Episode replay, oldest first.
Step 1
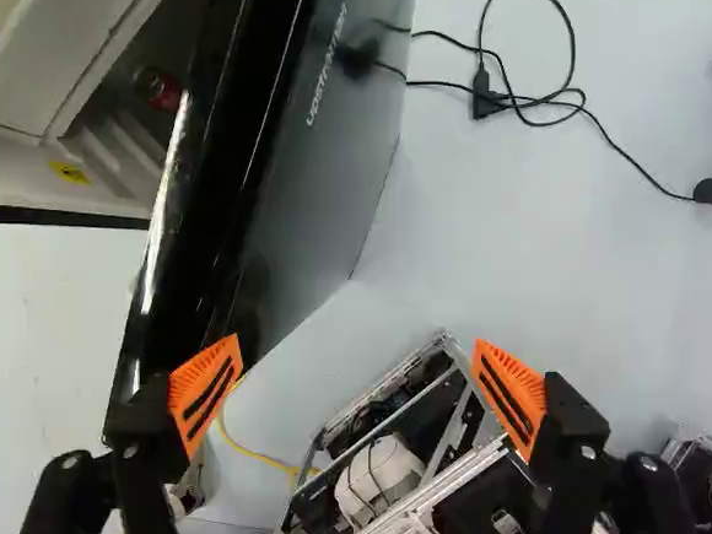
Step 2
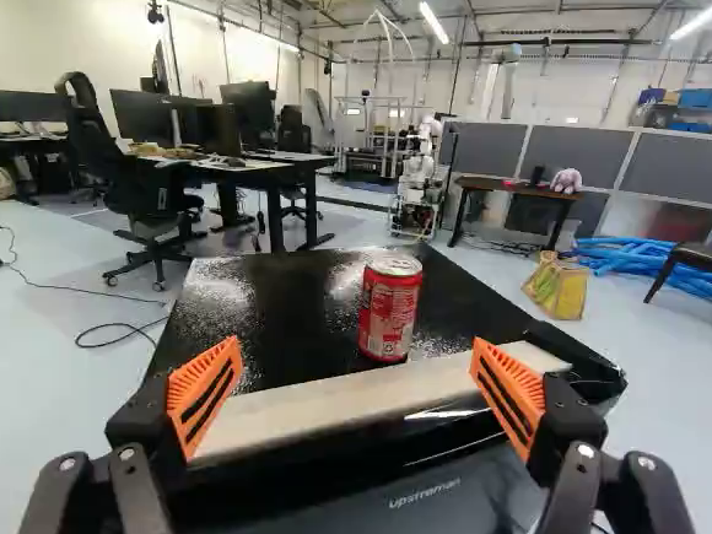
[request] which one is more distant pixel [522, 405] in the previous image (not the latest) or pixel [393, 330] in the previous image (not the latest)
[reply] pixel [393, 330] in the previous image (not the latest)
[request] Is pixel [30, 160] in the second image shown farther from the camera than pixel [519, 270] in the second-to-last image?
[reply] yes
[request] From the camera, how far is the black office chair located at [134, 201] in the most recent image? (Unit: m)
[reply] 1.756m
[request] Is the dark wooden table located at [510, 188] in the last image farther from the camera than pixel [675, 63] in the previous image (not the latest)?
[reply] yes
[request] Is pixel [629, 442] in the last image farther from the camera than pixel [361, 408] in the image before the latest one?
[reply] yes
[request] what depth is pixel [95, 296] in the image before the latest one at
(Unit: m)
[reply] 1.000m
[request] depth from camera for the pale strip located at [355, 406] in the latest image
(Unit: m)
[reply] 0.256m
